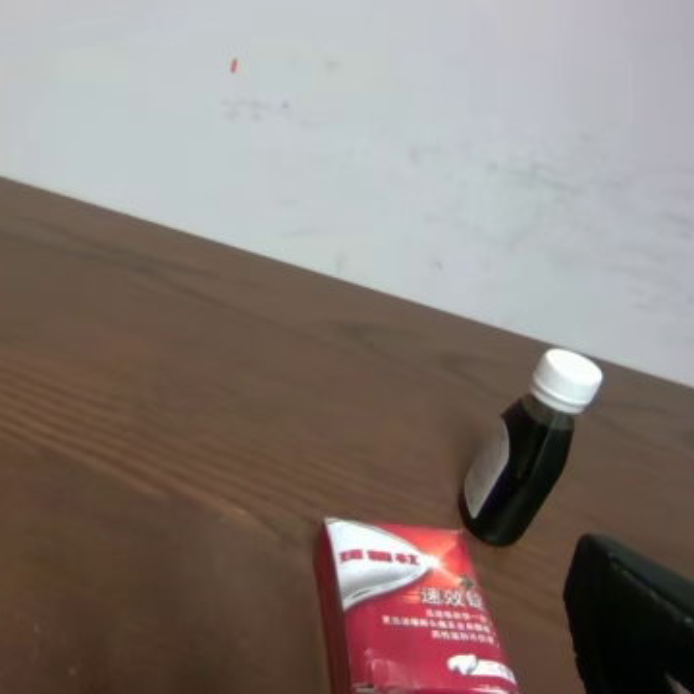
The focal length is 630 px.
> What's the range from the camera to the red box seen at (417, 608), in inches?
Depth: 10.2 inches.
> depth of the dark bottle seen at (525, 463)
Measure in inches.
Its depth is about 12.9 inches.
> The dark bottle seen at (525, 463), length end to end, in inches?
It's 4.6 inches long.
